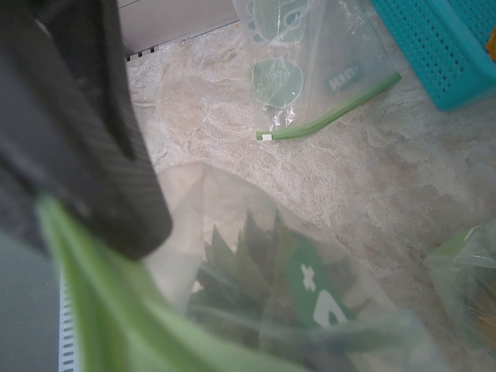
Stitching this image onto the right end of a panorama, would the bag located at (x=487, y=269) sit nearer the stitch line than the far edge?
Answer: no
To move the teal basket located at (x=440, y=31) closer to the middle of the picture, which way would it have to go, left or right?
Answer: left
